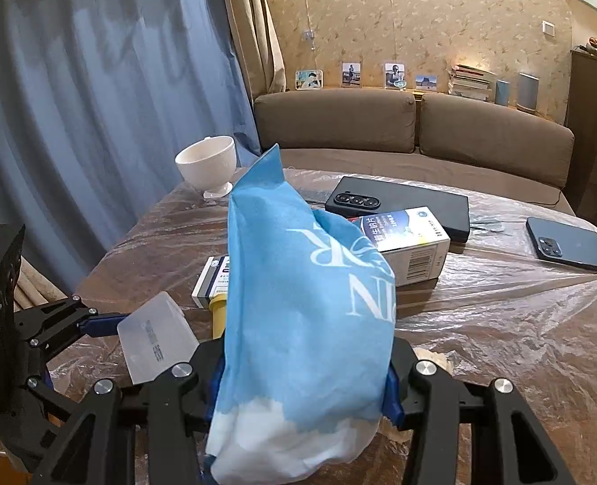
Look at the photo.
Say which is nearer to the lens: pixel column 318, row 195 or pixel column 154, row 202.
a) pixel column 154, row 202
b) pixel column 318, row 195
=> b)
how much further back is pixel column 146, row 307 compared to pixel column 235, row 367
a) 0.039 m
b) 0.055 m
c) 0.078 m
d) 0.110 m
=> d)
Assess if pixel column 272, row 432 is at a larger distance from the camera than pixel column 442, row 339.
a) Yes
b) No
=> b)
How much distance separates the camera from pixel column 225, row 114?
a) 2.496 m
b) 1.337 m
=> b)
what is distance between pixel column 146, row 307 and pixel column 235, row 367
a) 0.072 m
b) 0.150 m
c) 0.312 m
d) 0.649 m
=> b)
